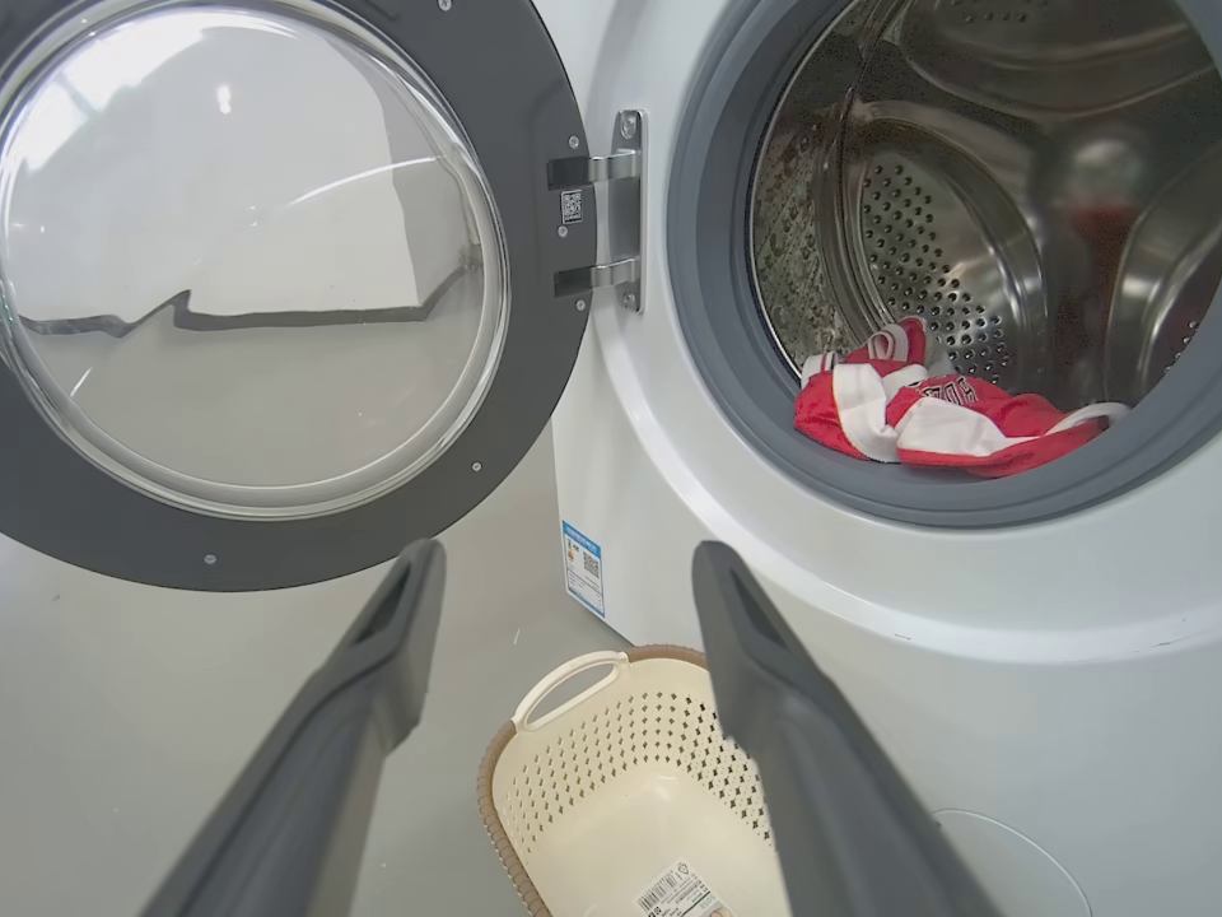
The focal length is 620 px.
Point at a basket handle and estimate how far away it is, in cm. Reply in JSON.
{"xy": [602, 657], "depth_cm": 50.8}
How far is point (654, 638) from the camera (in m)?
0.643
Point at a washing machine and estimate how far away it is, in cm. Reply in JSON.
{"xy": [223, 256], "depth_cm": 34.5}
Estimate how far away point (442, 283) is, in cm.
40.7
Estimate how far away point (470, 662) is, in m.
0.720
